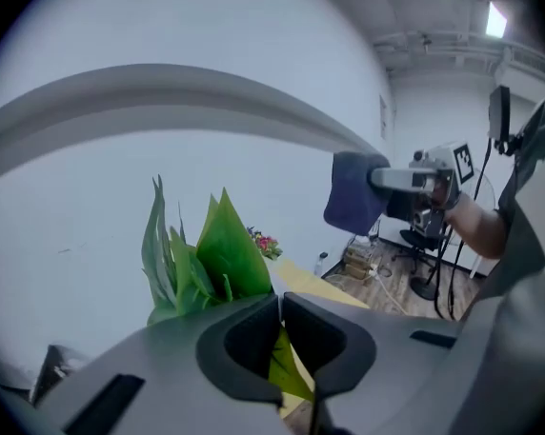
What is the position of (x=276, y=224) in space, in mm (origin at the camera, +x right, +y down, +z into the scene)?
(25, 39, 839)

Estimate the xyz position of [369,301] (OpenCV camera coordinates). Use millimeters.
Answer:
(998, 866, 1173)

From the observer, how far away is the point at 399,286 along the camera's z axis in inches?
50.43

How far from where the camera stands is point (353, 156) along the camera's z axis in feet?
0.606

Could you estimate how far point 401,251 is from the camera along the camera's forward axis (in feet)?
6.204

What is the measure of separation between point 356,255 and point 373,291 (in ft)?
1.537

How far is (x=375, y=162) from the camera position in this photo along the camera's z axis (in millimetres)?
183

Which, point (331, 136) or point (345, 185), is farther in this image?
point (331, 136)

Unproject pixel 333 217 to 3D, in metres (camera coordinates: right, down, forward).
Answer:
(0.091, -0.001, 0.202)

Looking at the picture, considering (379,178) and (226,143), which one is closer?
(379,178)

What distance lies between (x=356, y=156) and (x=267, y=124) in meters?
0.605

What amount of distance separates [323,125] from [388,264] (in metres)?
2.047

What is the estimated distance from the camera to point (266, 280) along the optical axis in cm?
10.8

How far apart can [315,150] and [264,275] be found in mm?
980

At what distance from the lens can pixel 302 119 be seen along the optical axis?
759 millimetres

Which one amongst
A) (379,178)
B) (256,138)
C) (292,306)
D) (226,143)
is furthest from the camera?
(256,138)

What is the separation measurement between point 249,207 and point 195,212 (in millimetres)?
249

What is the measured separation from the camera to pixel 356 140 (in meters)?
1.084

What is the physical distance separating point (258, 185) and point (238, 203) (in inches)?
5.32

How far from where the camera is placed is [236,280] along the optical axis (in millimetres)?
107

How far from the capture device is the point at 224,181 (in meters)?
0.591

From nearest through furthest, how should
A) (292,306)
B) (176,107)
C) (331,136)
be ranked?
(292,306) < (176,107) < (331,136)

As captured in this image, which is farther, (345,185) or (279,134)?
(279,134)
